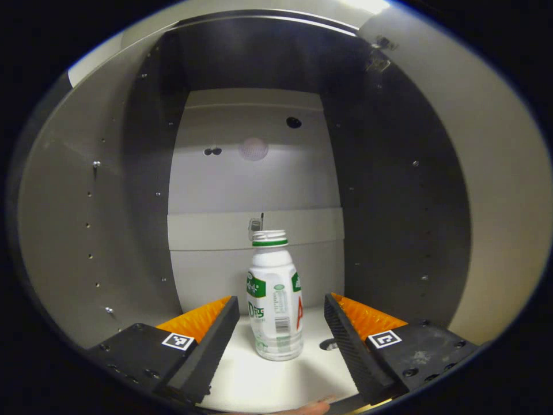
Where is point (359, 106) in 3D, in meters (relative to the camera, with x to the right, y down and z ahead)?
(0.157, -0.219, 0.275)

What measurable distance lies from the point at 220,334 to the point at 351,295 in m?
0.348

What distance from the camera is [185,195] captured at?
34.0 centimetres

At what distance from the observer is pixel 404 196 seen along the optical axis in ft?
0.692

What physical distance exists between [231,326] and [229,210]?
0.873ft

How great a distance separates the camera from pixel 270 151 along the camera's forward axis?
0.385m

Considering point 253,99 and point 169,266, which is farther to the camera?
point 253,99

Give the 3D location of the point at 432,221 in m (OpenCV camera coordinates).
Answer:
(0.187, 0.018, 0.163)

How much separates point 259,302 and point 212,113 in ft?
1.461

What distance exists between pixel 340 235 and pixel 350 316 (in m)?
0.302

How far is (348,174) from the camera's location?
35.7 centimetres

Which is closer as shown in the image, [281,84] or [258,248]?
[258,248]

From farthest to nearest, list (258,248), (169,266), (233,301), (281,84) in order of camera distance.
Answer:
1. (281,84)
2. (169,266)
3. (258,248)
4. (233,301)

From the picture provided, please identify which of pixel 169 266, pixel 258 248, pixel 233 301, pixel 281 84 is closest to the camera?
pixel 233 301

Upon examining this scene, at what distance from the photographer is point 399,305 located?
198mm

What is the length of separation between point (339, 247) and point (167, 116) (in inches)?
19.17

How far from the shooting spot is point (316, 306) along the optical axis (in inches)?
14.12

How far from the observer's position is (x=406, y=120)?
0.178 meters

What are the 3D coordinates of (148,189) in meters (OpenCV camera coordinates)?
(-0.210, -0.035, 0.250)

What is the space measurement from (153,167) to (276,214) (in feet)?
0.841

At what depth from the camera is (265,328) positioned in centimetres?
16.9

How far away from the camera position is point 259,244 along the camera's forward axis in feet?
0.640

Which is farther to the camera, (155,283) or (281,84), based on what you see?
(281,84)
